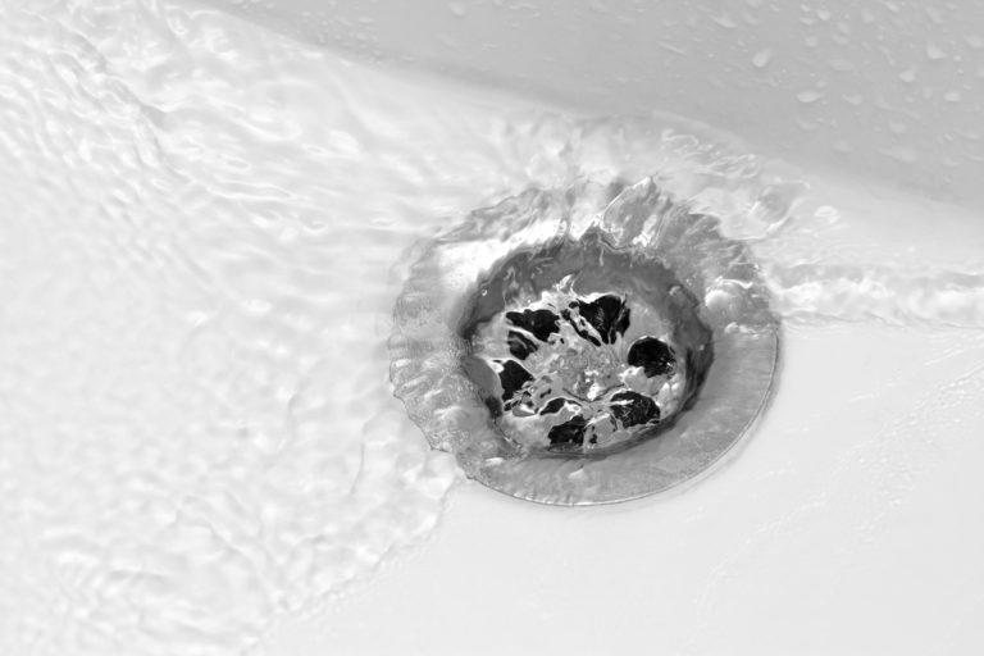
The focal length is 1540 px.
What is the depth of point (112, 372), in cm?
27.4
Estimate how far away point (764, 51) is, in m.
0.26
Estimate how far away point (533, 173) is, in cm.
27.7
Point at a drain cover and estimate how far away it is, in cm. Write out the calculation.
Location: (586, 345)
Endpoints: (390, 349), (778, 333)
Size in the image = √((778 − 390)² + (349 − 333)²) = 388 px
Physical size ≈ 7.0 cm
Distance = focal length × physical size ÷ size in the image = 1540 × 7.0 ÷ 388 = 27.8 cm
